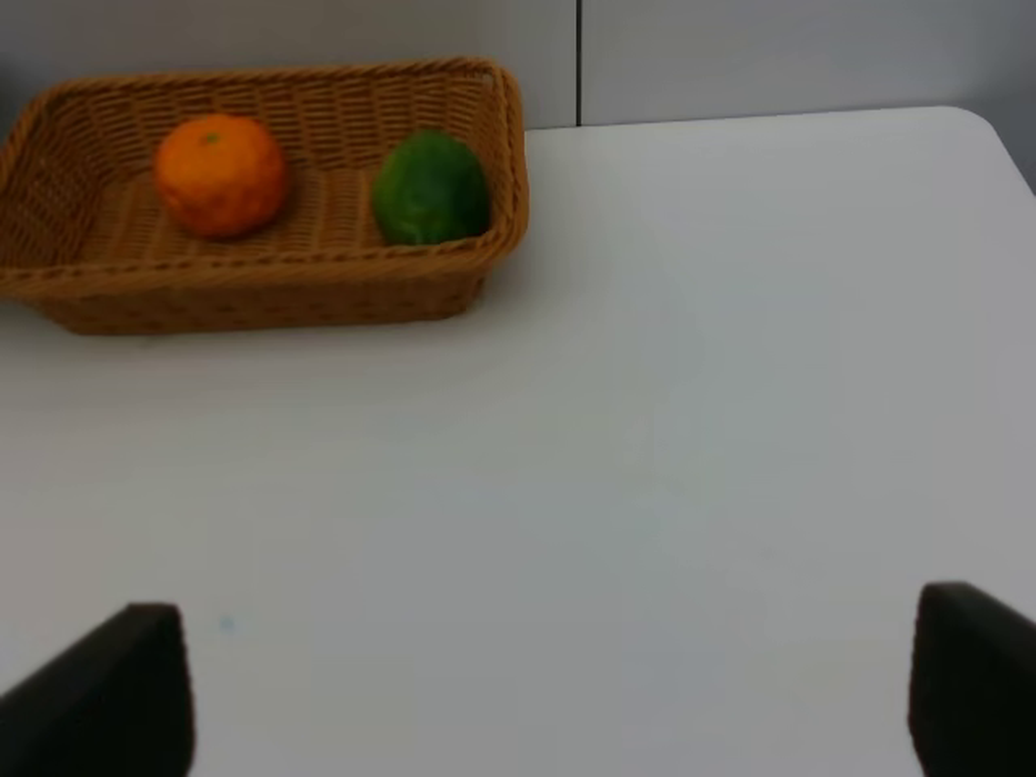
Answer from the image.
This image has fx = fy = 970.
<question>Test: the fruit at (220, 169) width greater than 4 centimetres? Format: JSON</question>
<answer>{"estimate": true}</answer>
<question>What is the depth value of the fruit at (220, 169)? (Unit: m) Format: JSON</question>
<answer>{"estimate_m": 0.544}</answer>
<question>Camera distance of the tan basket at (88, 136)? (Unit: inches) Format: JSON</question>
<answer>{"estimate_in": 24.2}</answer>
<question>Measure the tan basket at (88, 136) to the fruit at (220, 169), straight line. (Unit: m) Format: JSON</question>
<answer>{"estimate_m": 0.131}</answer>
